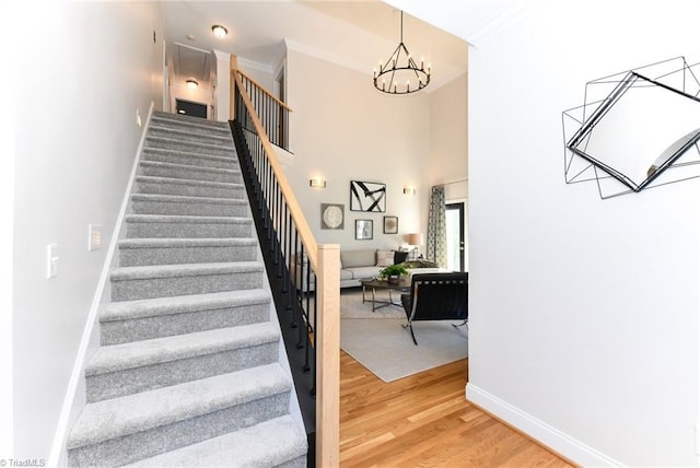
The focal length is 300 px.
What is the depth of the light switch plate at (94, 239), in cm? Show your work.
Endpoints: (91, 223), (91, 251)
True span ≈ 15.7 cm
Span in the image = 251 - 223 = 28 px
Depth = focal length × true span / span in the image = 300 × 15.7 / 28 = 168.2 cm
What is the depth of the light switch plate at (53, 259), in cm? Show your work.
Endpoints: (52, 243), (52, 278)
True span ≈ 13.3 cm
Span in the image = 278 - 243 = 35 px
Depth = focal length × true span / span in the image = 300 × 13.3 / 35 = 114.0 cm
